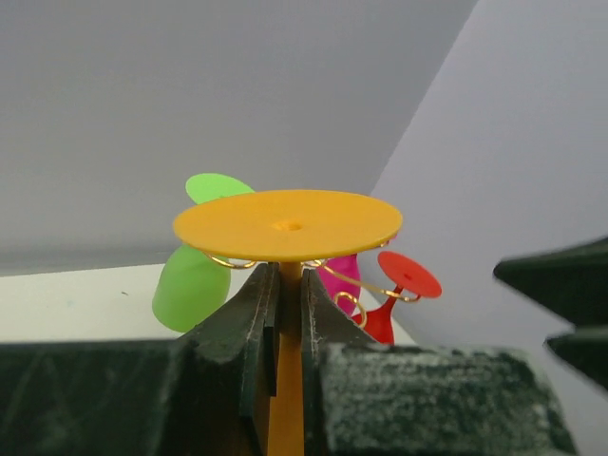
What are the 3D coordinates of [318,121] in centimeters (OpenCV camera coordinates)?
(2.3, -23.7, 79.9)

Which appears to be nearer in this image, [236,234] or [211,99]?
[236,234]

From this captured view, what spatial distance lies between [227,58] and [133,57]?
146mm

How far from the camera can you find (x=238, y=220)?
121mm

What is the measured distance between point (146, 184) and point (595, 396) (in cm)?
90.5

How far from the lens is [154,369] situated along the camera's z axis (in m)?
0.03

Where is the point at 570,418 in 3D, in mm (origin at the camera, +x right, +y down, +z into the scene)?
(498, 355, 698)

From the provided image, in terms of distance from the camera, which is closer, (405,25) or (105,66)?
(105,66)

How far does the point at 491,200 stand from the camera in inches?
31.82

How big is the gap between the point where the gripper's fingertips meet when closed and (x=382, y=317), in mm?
284

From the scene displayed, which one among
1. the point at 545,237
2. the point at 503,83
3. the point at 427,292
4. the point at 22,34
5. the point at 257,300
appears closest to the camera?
the point at 257,300

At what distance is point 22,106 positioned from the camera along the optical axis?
1.655ft

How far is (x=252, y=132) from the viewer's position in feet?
2.39

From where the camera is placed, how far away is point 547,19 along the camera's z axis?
0.73m

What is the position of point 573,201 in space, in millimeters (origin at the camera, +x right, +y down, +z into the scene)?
(501, -56, 694)

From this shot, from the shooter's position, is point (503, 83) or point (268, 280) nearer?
point (268, 280)

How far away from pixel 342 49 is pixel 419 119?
0.32 metres

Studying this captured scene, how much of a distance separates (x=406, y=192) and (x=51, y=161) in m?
0.77

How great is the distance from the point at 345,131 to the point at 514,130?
0.36 m

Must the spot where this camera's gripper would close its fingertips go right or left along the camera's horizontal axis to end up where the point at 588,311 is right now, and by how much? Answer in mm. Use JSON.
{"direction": "right", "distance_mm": 181}

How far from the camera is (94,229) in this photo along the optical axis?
2.220ft

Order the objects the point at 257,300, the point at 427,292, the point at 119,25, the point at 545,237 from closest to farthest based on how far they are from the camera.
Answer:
1. the point at 257,300
2. the point at 427,292
3. the point at 119,25
4. the point at 545,237

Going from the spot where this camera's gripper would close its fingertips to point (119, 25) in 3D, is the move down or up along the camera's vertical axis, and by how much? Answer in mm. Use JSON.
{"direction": "up", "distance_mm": 300}

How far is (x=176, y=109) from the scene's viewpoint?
620 millimetres

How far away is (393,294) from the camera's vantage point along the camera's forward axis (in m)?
0.39

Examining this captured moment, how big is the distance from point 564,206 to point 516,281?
600 millimetres

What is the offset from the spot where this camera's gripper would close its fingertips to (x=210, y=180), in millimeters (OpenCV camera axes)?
(-96, -69, 234)
